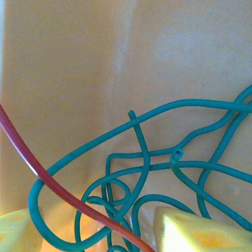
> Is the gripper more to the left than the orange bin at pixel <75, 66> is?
Nope
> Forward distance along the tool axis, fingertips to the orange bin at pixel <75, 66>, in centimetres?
3.5 centimetres
